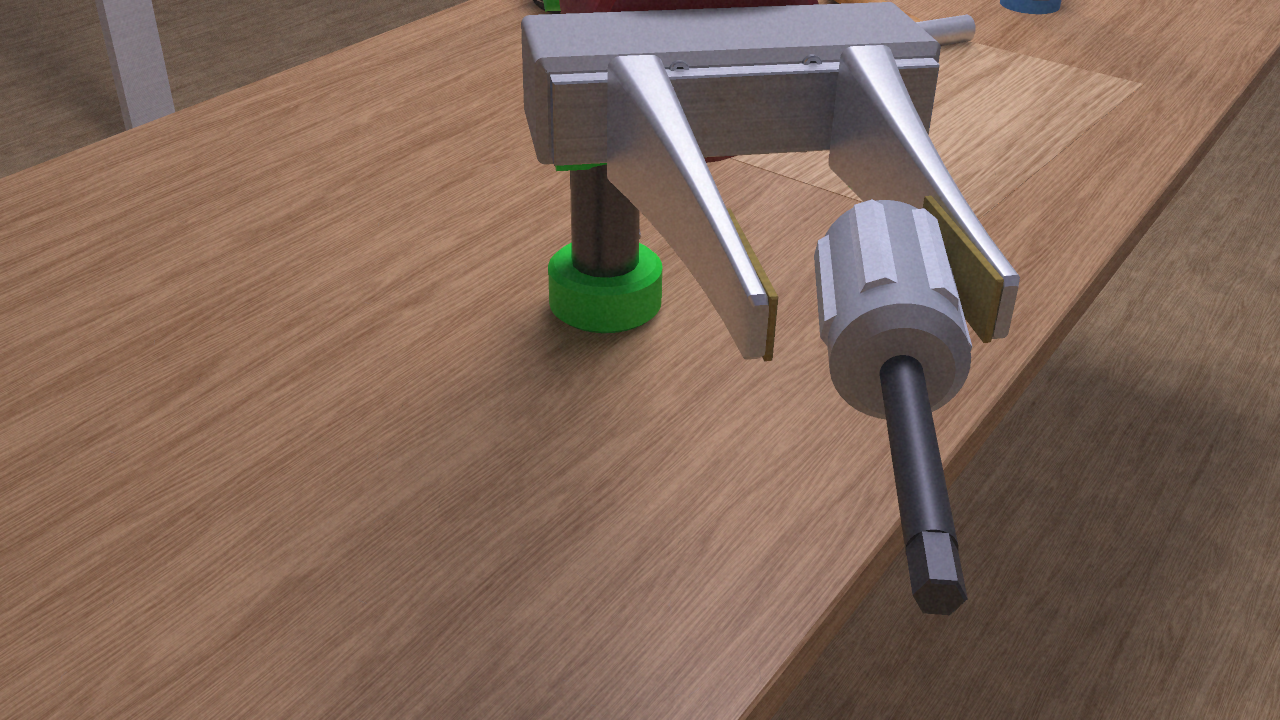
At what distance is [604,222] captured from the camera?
76.8 cm

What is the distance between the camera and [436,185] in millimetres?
976

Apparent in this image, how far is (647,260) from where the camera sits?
2.656ft

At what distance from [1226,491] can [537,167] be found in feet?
4.968

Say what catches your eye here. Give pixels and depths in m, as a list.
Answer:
- screwdriver [898,359]: 0.208 m

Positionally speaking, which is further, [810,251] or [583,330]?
[810,251]

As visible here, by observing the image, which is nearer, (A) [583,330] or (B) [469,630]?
(B) [469,630]

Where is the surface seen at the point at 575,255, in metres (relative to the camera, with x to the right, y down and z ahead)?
(-0.042, -0.067, 0.794)

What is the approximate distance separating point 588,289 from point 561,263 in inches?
1.38

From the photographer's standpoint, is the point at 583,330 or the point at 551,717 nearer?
the point at 551,717

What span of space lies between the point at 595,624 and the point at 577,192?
0.955 ft

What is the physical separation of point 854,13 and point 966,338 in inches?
6.00

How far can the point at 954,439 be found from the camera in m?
0.712

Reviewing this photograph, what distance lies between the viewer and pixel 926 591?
0.540 ft

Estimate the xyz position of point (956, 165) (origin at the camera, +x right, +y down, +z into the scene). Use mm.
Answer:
(262, -161, 1017)

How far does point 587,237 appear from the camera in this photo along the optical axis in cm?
77.8

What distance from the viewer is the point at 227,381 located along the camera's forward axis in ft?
2.463

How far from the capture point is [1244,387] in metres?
2.276
